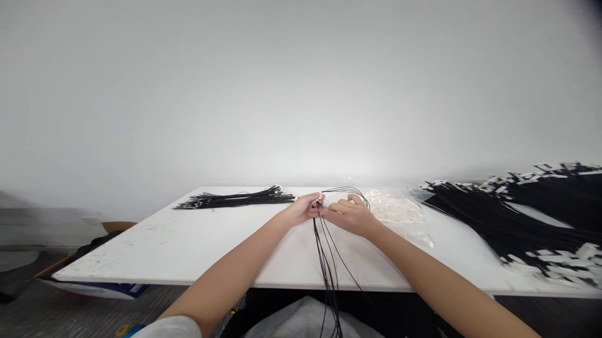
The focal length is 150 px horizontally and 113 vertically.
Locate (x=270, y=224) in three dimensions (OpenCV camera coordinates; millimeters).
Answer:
(-78, 165, 320)

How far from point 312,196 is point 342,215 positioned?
0.099m

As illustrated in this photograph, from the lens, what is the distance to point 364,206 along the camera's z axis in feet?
1.041

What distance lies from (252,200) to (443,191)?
648 millimetres

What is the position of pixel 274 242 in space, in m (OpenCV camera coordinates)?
(-0.068, 0.213, 0.313)

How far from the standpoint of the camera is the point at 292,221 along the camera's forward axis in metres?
0.336

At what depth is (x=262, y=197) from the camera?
0.540 metres

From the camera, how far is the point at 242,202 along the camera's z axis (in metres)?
0.513

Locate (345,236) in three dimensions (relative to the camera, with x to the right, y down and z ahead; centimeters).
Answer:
(9.5, 22.2, 35.8)

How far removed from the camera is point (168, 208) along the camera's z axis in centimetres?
49.6

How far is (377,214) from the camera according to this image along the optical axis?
400 millimetres

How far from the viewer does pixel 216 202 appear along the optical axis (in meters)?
0.511

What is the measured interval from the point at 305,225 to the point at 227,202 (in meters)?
0.293

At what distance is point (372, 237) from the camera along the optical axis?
11.15 inches

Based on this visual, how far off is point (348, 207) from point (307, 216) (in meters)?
0.113

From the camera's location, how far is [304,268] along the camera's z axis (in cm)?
28.0
